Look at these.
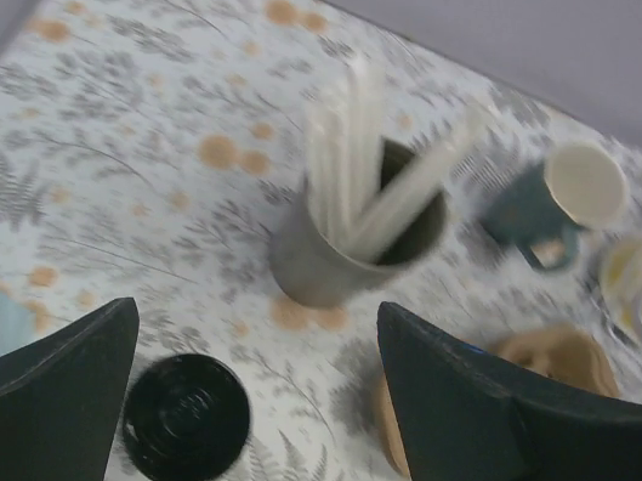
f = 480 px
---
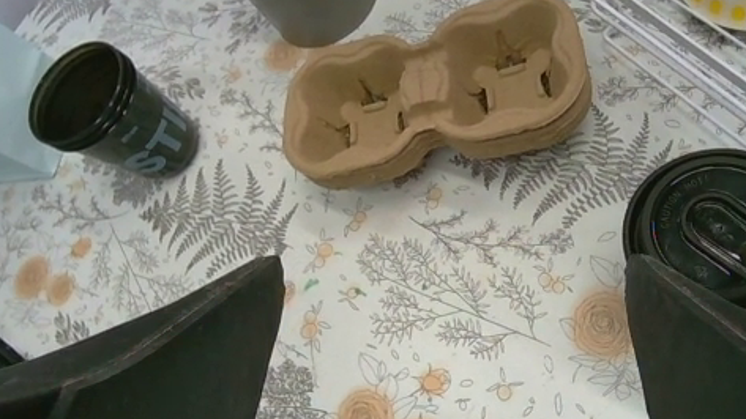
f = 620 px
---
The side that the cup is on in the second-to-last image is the right.
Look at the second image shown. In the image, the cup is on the left.
